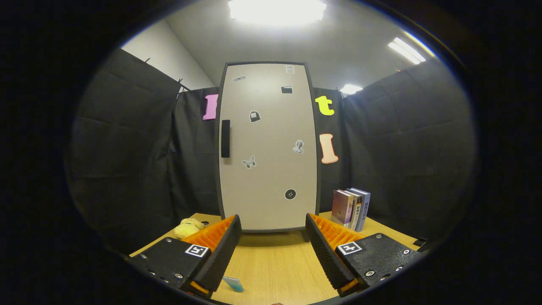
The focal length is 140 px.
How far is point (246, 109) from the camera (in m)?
0.465
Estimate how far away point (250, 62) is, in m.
0.467
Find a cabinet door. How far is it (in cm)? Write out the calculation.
Location: (267, 146)
Edge pixels: (218, 147), (316, 145)
Span in the image = sqrt((316 - 218)^2 + (147 - 145)^2) = 98 px
Physical span: about 34.2 cm
Distance = focal length * physical span / span in the image = 140 * 34.2 / 98 = 48.9 cm
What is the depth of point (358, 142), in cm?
111.0
